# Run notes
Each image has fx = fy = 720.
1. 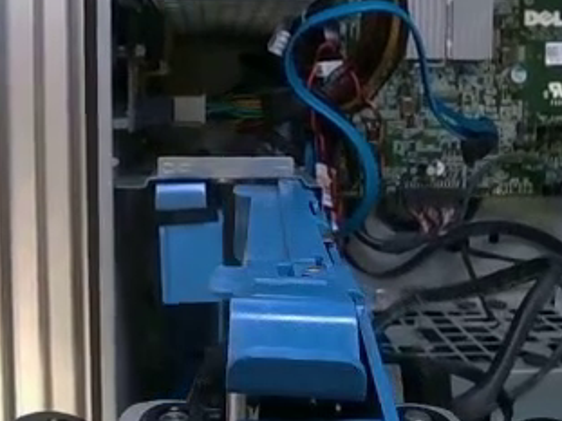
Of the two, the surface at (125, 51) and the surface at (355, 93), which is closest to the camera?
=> surface at (125, 51)
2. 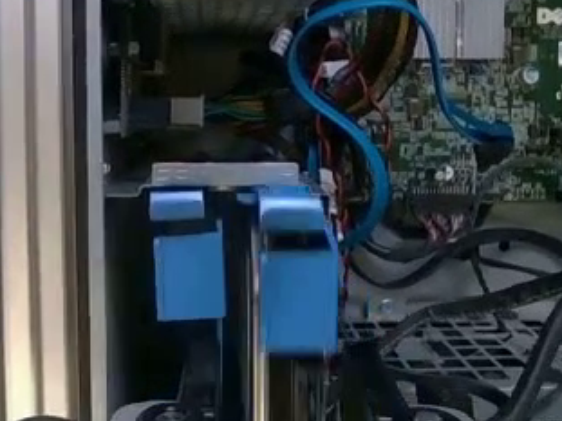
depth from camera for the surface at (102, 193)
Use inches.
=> 8.0
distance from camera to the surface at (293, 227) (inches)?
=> 7.6
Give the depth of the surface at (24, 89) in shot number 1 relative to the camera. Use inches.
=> 14.5
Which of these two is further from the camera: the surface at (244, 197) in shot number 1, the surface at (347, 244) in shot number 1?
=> surface at (347, 244) in shot number 1
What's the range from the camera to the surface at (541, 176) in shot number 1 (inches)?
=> 15.3
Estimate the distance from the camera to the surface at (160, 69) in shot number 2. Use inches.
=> 9.7
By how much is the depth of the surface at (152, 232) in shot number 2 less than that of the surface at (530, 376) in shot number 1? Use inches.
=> 3.9
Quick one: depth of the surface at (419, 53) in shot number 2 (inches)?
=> 13.7
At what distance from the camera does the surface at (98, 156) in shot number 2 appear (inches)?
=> 7.9
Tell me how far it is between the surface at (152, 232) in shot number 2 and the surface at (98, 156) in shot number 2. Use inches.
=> 1.2
